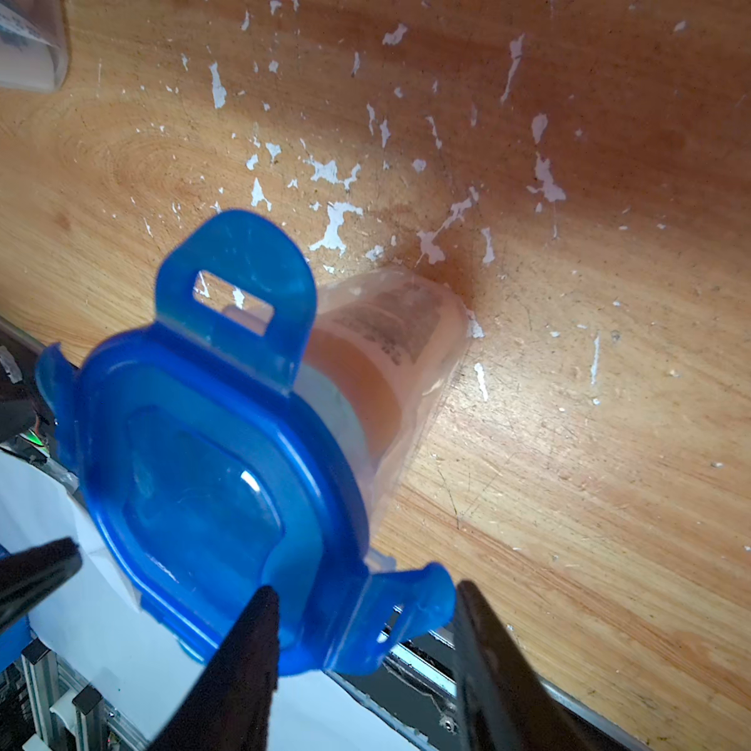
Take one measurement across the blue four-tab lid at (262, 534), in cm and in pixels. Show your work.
Actual size ≈ 8.9 cm
Edges: (155, 298), (323, 668)
Size in pixels = √((323 - 155)² + (668 - 298)²) = 406 px
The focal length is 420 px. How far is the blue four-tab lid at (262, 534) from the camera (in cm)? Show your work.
Depth = focal length · actual size / size in pixels = 420 · 8.9 / 406 = 9.2 cm
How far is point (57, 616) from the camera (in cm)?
56.9
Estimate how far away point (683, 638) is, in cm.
20.9
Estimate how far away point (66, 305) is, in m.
0.34
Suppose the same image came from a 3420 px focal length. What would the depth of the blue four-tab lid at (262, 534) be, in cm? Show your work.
Depth = focal length · actual size / size in pixels = 3420 · 8.9 / 406 = 75.0 cm
